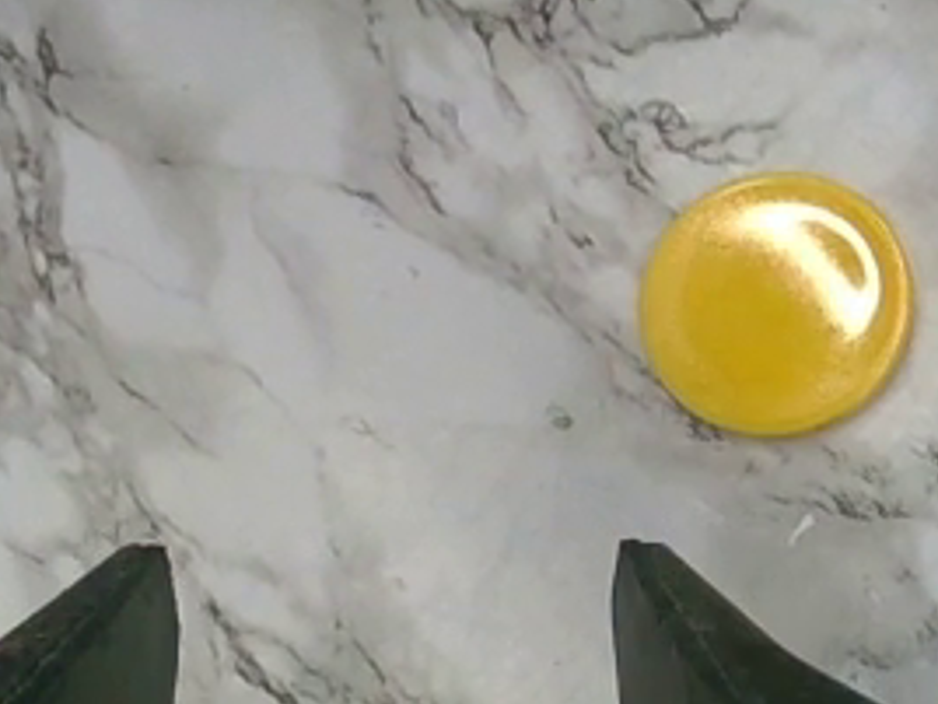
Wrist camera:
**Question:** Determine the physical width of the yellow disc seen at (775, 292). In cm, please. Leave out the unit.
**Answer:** 4.9

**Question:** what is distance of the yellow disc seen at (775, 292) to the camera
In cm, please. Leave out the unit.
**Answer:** 25.3

